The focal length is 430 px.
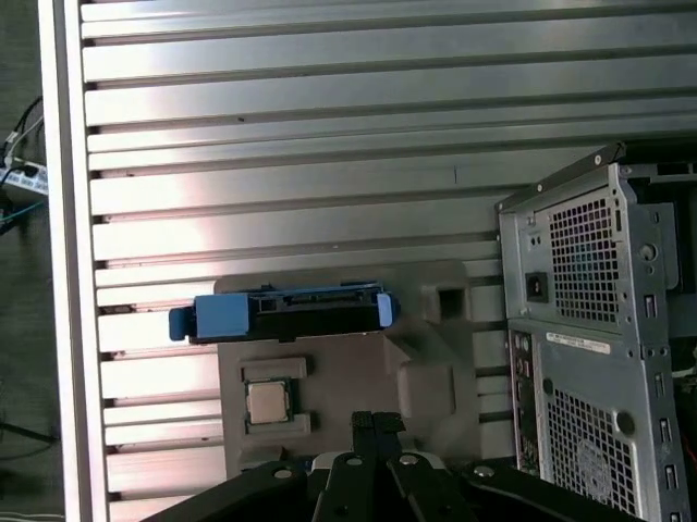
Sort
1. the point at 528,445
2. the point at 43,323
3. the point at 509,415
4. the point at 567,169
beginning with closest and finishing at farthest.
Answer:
the point at 567,169 < the point at 528,445 < the point at 509,415 < the point at 43,323

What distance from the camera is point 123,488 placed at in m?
0.368

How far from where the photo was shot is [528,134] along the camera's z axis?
15.32 inches

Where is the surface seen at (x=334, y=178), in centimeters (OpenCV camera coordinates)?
(-1.0, -7.7, 38.4)

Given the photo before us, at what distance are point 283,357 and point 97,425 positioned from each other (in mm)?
173

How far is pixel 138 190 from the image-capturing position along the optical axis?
0.380 m

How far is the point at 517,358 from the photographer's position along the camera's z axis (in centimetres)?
35.6

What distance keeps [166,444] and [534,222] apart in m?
0.360

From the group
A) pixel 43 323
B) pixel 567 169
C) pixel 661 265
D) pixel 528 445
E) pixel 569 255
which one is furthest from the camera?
pixel 43 323

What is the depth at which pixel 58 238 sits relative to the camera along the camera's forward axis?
0.374m

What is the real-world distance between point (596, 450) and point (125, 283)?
0.375 meters

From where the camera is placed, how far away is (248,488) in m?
0.100

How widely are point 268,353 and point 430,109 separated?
0.259 m

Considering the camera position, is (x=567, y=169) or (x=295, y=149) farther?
(x=295, y=149)

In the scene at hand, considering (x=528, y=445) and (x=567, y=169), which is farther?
(x=528, y=445)

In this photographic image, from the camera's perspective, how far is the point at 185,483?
36.9 cm

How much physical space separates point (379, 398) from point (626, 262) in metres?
0.223

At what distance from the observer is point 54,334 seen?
118.9 cm

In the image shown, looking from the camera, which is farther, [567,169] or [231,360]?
[231,360]

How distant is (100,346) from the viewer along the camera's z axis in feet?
1.223

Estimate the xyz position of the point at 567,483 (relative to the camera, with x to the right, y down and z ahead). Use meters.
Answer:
(0.149, 0.146, 0.286)

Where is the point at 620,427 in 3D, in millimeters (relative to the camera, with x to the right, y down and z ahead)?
(146, 86, 227)

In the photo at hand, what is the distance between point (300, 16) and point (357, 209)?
18.4 cm
